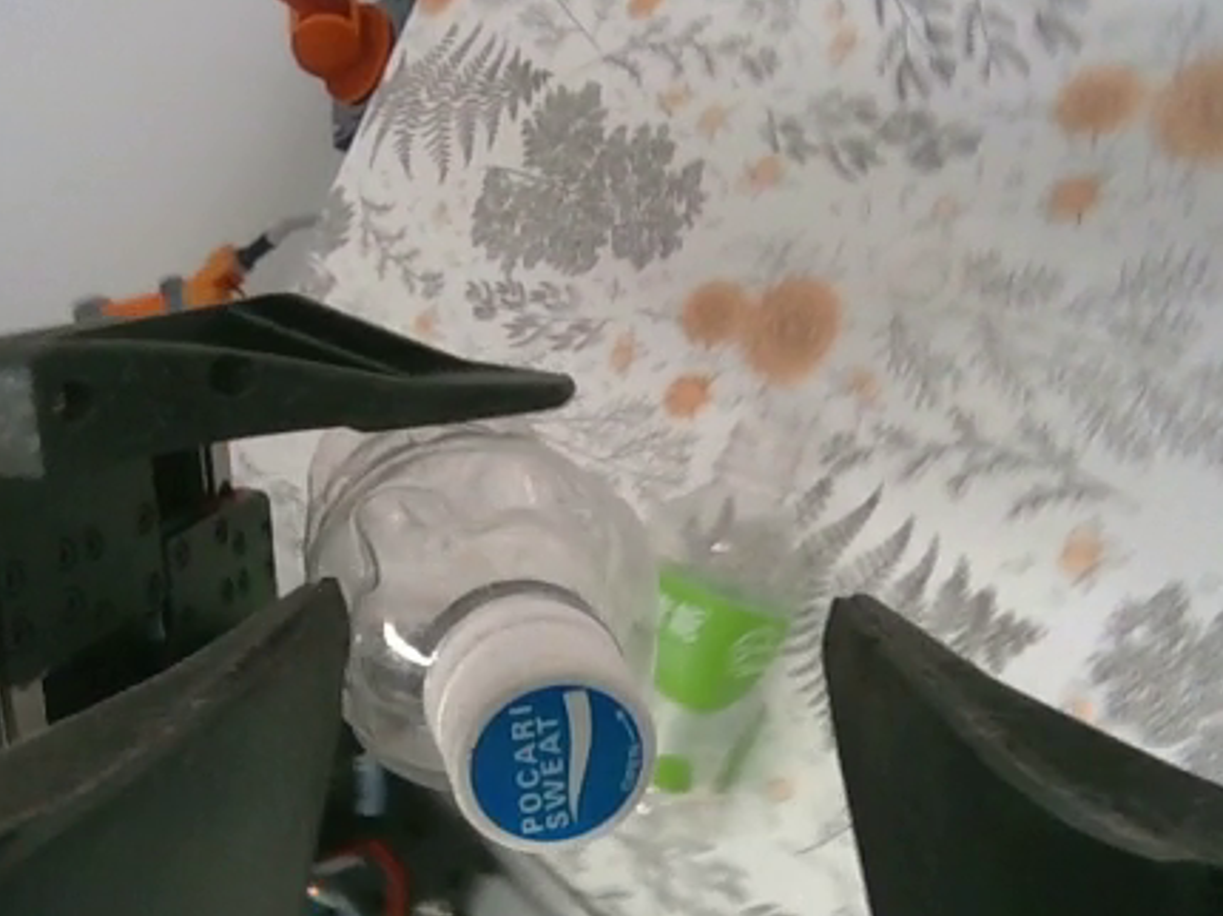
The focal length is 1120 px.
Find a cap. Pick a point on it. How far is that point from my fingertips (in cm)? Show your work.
Where the fingertips would meet: at (584, 614), depth ≈ 14.9 cm
Cap: at (530, 695), depth ≈ 15.1 cm
Forward = object depth − fingertip depth = 15.1 − 14.9 = 0.2 cm
Right of the fingertips ≈ -0.7 cm
Down from the fingertips ≈ 1.1 cm
Straight-line distance = √(forward² + right² + down²) = √(0.2² + (-0.7)² + 1.1²) = 1.3 cm
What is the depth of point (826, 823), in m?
0.413
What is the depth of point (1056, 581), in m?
0.382
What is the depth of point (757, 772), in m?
0.436
